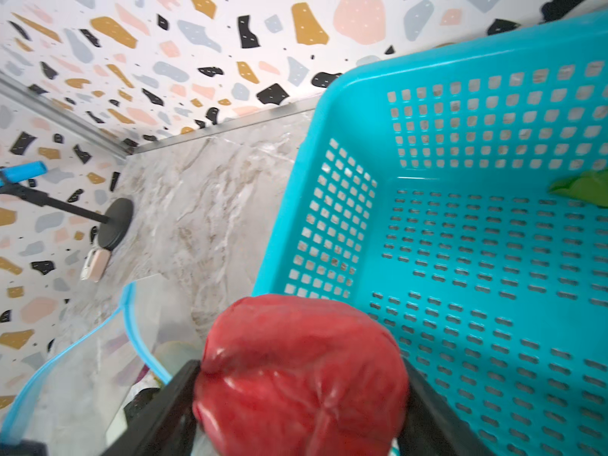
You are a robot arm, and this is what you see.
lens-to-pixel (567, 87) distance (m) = 0.151
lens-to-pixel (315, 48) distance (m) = 0.333
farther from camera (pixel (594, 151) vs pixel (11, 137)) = pixel (11, 137)
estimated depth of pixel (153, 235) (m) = 0.478
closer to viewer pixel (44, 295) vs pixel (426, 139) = pixel (426, 139)
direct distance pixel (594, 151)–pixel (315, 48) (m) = 0.294
